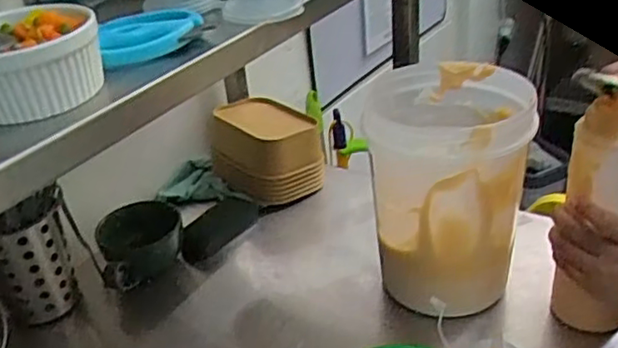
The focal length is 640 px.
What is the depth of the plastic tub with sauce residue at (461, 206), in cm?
67.5
